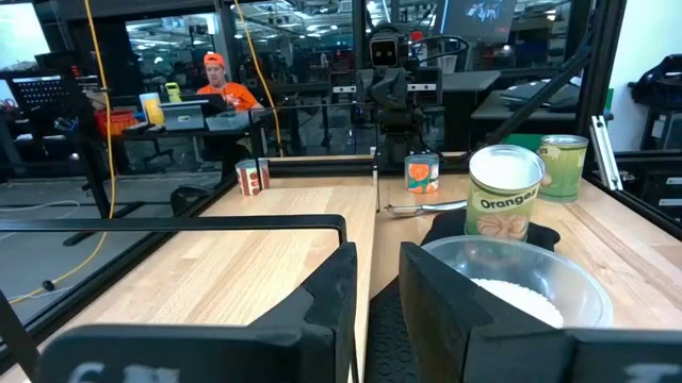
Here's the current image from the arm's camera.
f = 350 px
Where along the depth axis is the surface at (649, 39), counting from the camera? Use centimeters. 281.0 centimeters
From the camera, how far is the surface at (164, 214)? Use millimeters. 3078 millimeters
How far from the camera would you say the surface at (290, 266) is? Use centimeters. 36.4 centimeters
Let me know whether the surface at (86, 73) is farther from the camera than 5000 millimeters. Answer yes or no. no
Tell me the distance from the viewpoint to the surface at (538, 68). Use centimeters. 316.4 centimeters
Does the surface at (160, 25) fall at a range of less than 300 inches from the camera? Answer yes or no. yes
